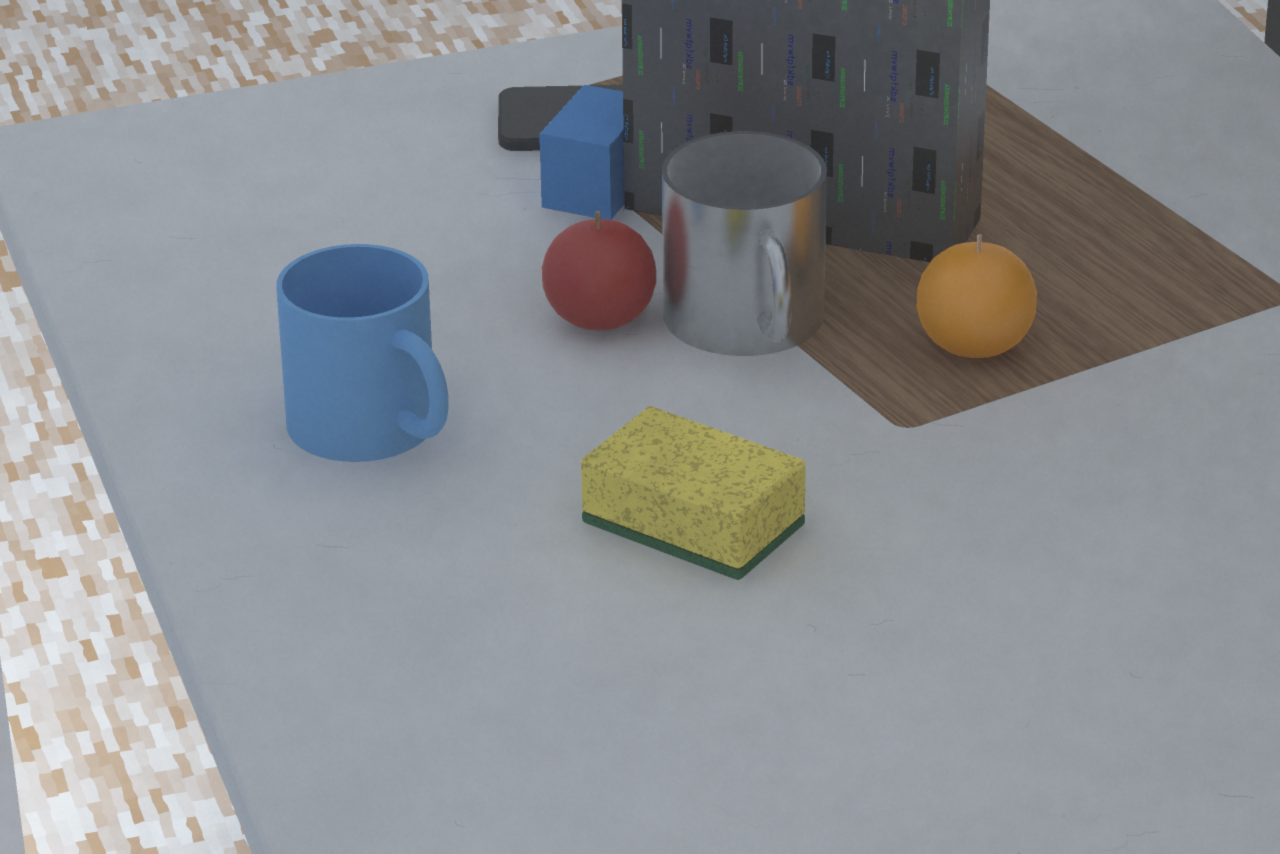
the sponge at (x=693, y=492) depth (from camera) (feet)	6.0
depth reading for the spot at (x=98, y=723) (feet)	10.3
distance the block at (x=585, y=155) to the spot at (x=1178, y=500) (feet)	1.4
